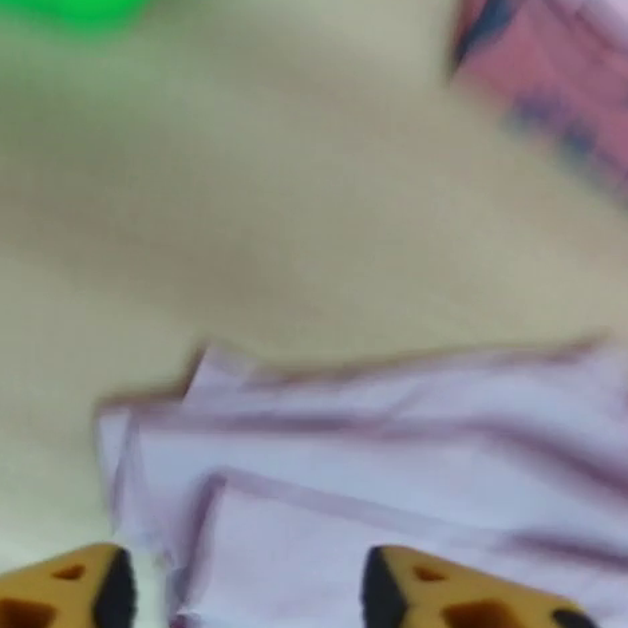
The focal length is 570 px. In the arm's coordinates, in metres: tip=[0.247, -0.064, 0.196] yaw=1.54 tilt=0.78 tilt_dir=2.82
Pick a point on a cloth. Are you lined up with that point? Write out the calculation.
Cloth: at (538, 470)
Where the gripper would land, going straight down: (145, 488)
Error right in the picture ≈ 0.248 m
Error up in the picture ≈ -0.005 m (as if seen from straight overhead; perspective puts the point's pixel above the landing spot)
Picture right, in the arm's axes = (cos(yaw), sin(yaw)) = (cos(1.54), sin(1.54)) = (0.031, 1.000)
Picture up, in the arm's axes = (-sin(yaw), cos(yaw)) = (-1.000, 0.031)
Move = error right × picture right + error up × picture up = 0.248 × (0.031, 1.000) + (-0.005) × (-1.000, 0.031) = (0.013, 0.248) m
Target = tip + move = (0.247, -0.064) + (0.013, 0.248) = (0.260, 0.184) m
Length of the move = √(0.013² + 0.248²) = 0.248 m
Lined up (within 0.02 m)? 0.248 ≥ 0.02, so no
